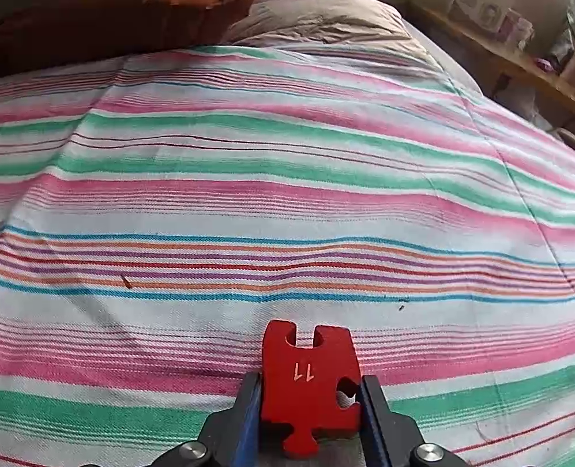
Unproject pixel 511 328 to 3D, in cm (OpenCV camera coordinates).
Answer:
(11.4, 4.4, 14.9)

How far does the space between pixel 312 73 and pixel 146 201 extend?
204 mm

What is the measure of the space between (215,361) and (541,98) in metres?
0.994

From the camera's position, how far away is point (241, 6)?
0.820 feet

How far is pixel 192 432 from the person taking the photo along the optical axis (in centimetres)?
10.0

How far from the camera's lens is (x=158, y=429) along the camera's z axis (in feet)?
0.322

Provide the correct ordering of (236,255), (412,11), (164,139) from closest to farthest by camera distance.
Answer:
(236,255)
(164,139)
(412,11)

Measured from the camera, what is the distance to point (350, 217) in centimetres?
18.0

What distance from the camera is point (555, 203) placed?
24.6 cm

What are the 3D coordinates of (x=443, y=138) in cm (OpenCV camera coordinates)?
(12.5, -8.2, 26.4)

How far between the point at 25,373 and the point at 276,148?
17.5 centimetres

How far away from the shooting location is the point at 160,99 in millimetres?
229

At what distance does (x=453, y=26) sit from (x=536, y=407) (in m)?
0.875

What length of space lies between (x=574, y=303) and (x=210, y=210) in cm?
22.7

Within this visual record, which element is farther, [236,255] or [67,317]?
[236,255]

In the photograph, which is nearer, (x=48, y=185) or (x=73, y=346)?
(x=73, y=346)

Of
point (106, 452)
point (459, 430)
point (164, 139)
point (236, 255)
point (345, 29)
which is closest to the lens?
point (106, 452)

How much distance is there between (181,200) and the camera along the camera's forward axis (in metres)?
0.169

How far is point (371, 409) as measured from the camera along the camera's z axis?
0.090m

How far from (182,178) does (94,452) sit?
0.135 meters

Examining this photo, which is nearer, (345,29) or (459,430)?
(459,430)

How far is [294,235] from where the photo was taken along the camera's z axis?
0.166m

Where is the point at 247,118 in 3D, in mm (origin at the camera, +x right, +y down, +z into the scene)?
(-27, -77, 226)
